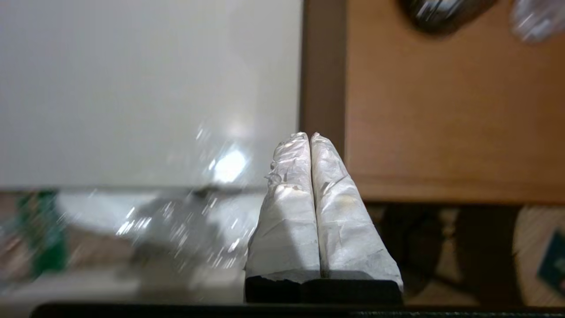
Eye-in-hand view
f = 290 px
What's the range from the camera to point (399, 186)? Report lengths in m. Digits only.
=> 0.31
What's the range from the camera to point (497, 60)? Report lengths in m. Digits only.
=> 0.38
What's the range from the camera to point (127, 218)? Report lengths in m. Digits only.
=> 0.49
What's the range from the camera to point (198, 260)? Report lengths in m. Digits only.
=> 0.58
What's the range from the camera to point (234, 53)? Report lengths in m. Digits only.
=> 0.43
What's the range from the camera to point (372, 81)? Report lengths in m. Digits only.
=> 0.31
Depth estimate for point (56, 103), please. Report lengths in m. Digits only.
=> 0.35
